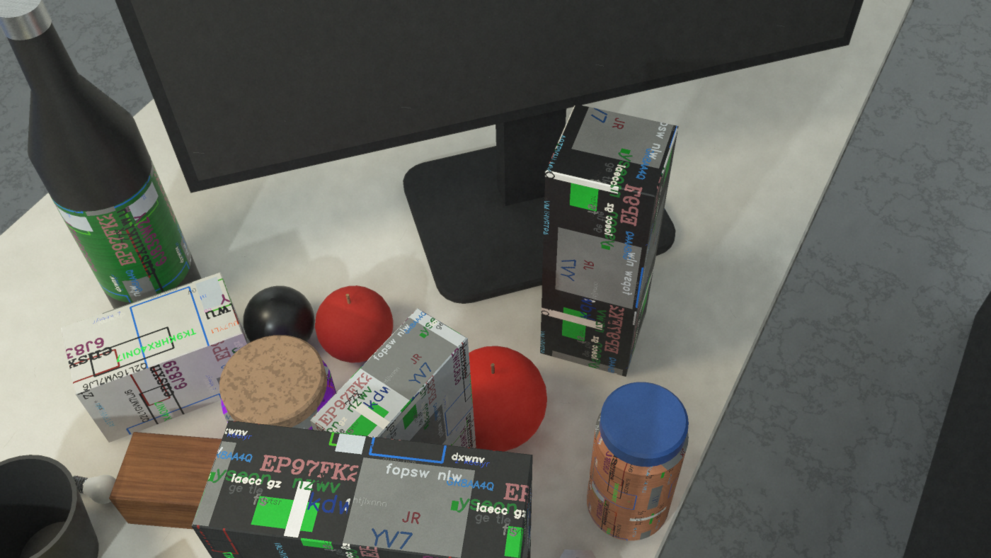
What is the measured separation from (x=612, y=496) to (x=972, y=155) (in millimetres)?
1501

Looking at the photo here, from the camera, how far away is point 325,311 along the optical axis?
0.756 meters

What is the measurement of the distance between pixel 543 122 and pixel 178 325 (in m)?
0.336

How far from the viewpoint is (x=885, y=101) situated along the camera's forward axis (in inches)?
75.95

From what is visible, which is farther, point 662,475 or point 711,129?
point 711,129

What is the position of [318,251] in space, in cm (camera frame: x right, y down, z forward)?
(-15.9, -2.4, 86.2)

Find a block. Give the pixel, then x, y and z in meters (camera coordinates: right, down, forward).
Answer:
(163,479), at (-0.233, 0.141, 0.678)

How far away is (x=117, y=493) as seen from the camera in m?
0.672

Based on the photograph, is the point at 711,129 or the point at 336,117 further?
the point at 711,129

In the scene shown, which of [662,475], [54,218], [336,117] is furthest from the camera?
[54,218]

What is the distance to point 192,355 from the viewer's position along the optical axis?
71.4 cm

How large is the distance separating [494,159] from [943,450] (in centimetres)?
87.6

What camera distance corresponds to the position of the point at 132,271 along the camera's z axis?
75.1 centimetres

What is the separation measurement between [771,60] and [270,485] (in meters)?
0.563

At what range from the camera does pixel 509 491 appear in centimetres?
48.9

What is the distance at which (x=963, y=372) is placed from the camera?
1.492 metres

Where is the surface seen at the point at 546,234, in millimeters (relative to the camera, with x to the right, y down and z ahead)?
(36, -31, 671)

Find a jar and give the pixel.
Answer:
(636, 459)

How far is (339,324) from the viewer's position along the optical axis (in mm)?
748
